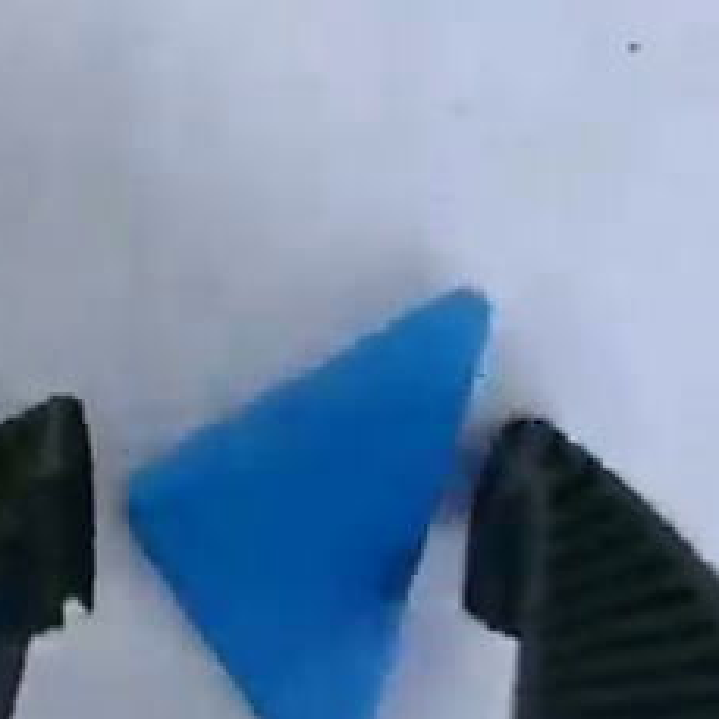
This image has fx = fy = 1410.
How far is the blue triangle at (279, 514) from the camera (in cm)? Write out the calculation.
Physical size ~ 2.4 cm
Endpoints: (140, 468), (420, 561)
Size in the image = sqrt((420 - 140)**2 + (561 - 468)**2) = 295 px
Depth = focal length * physical size / size in the image = 1410 * 2.4 / 295 = 11.5 cm
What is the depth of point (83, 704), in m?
0.128
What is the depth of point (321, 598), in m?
0.115
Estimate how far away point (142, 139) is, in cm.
11.4
